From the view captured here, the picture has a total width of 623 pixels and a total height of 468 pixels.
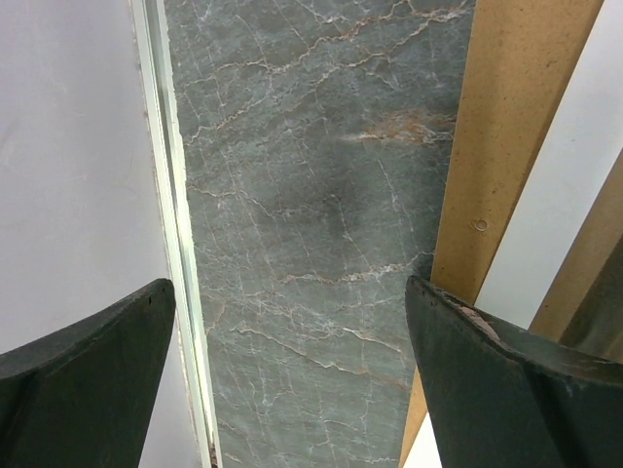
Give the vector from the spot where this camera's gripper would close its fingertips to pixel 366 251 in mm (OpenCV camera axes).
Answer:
(28, -13, 9)

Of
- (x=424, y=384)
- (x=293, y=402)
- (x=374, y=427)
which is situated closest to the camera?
(x=424, y=384)

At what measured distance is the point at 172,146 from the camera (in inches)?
7.67

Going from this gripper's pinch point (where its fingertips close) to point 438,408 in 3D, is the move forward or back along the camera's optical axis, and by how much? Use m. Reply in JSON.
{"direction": "back", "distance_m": 0.030}

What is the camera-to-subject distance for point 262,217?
7.11 inches

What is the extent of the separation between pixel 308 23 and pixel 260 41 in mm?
21

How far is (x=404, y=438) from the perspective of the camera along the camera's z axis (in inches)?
7.04

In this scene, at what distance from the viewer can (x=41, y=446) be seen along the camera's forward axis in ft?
0.224

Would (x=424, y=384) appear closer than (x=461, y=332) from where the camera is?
No

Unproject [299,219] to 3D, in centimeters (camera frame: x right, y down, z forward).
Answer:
(-0.5, -0.6, 17.0)

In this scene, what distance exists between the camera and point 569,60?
0.105 m

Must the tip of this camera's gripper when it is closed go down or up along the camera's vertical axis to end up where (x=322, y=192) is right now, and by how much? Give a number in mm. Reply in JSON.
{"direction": "up", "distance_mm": 35}

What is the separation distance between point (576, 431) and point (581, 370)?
13 mm

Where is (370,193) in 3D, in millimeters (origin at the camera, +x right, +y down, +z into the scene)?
(21, -14, 150)

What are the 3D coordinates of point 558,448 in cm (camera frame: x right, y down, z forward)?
(3.8, 3.3, 6.6)

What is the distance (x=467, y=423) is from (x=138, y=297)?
0.092 metres

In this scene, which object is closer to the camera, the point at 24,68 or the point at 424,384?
the point at 424,384

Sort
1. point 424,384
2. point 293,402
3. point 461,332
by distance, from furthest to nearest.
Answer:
point 293,402, point 424,384, point 461,332

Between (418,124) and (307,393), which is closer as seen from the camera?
(418,124)

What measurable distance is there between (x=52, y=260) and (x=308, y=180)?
0.172 metres

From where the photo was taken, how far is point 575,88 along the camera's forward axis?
106mm

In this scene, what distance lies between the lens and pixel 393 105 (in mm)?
135

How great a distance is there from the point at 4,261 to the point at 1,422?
197mm

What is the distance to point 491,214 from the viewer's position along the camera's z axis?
0.420 ft

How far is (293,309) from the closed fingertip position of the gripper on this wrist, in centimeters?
4.2

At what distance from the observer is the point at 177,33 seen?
0.172 m
